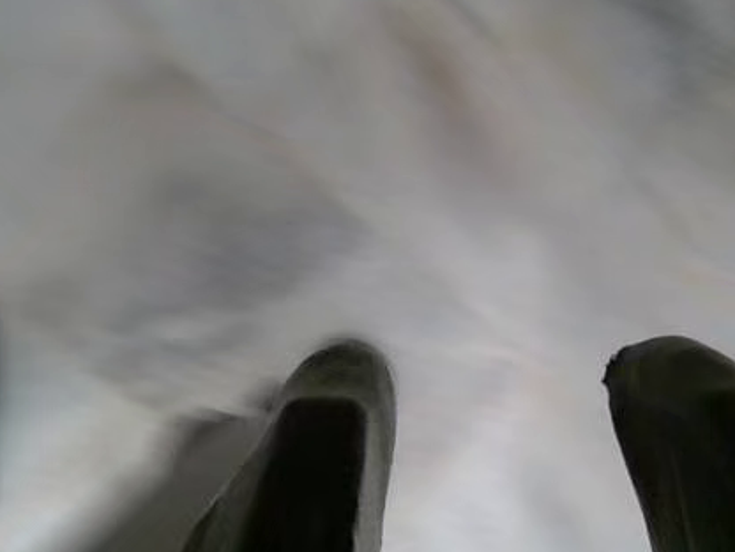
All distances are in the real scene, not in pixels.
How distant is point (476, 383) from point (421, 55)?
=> approximately 29.9 cm
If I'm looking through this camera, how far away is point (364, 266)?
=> approximately 63.7 cm
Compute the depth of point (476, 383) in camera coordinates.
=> approximately 63.4 cm
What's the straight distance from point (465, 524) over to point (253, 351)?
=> approximately 24.6 cm
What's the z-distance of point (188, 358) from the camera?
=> approximately 64.0 cm
